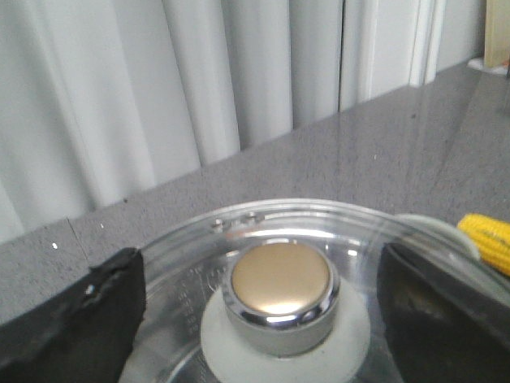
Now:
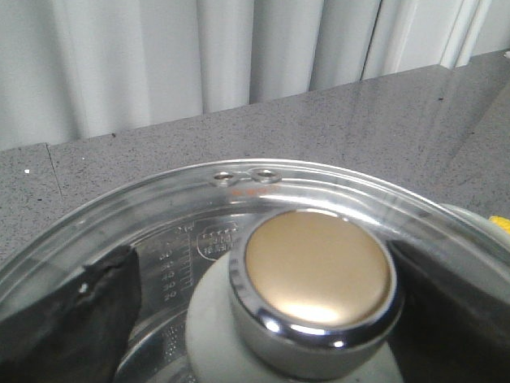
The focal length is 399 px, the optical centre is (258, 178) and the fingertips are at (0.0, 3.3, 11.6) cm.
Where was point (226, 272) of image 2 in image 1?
[221, 295]
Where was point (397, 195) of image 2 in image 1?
[352, 214]
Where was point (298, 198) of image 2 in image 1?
[278, 230]
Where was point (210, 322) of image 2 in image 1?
[217, 332]
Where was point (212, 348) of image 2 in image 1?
[221, 350]
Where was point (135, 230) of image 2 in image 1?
[156, 280]
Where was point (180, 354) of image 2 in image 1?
[211, 381]
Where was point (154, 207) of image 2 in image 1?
[169, 258]
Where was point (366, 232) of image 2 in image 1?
[311, 248]
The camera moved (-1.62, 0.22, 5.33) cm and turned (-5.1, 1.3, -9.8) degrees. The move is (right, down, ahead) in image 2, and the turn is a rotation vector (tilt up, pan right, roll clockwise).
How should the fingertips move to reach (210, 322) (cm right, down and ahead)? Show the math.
Same point in image 1: (217, 332)
Lens distortion: small
Corrected for the turn = (217, 332) rotated by (5.1, -1.3, 9.8) degrees = (187, 283)
Disparity in y = 283 - 322 = -39 px
Pixels from centre = 283 - 178 = 105 px
Depth = (focal length · move down - pixels from centre · move ahead) / disparity = (399 · 0.22 - 105 · 5.33) / (-39) = (87.78 - 559.65) / (-39) = -471.87 / (-39) = 12.1 cm
Right of the camera = (x - centre x) · depth / focal length = (210 - 258) · 12.1 / 399 = -1.5 cm
Down from the camera = (y - centre y) · depth / focal length = (322 - 178) · 12.1 / 399 = 4.4 cm
Offset = (right, down, depth) - fingertips = (-1.5, 4.4, 12.1) - (0.0, 3.3, 11.6) = (-1.5, 1.1, 0.5) cm
If I closed now, would that point be between the fingertips? maybe
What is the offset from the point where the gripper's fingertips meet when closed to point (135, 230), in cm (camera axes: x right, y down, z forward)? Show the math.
Same point in image 1: (156, 280)
Lens distortion: small
Corrected for the turn = (156, 280) rotated by (5.1, -1.3, 9.8) degrees = (135, 224)
Disparity in y = 224 - 230 = -6 px, too small to triangulate
Depth by eye ≈ 20.5 cm
Right of the camera = (x - centre x) · depth / focal length = (135 - 258) · 20.5 / 399 = -6.3 cm
Down from the camera = (y - centre y) · depth / focal length = (230 - 178) · 20.5 / 399 = 2.7 cm
Offset = (right, down, depth) - fingertips = (-6.3, 2.7, 20.5) - (0.0, 3.3, 11.6) = (-6.3, -0.6, 8.9) cm
If I closed now, would that point be between the fingertips? no
